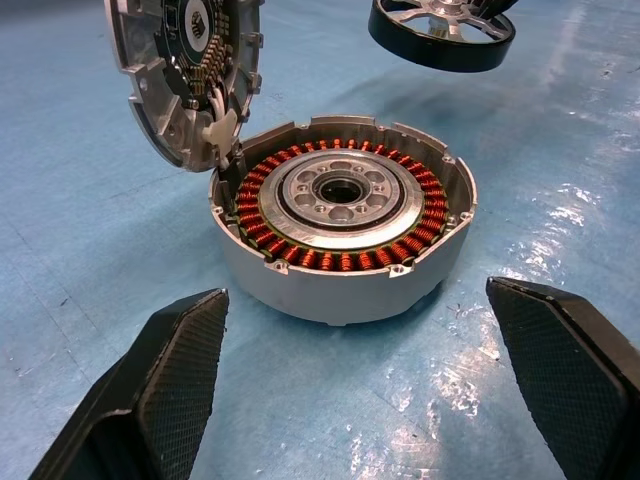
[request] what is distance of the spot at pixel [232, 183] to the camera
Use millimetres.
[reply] about 148 mm
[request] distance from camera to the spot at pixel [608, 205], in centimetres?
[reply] about 18.1 cm
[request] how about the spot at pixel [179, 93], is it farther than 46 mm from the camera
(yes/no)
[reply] yes
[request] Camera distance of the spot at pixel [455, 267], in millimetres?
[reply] about 152 mm
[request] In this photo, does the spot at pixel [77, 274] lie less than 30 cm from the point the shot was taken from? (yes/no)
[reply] yes
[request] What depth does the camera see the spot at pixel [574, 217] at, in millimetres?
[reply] about 175 mm
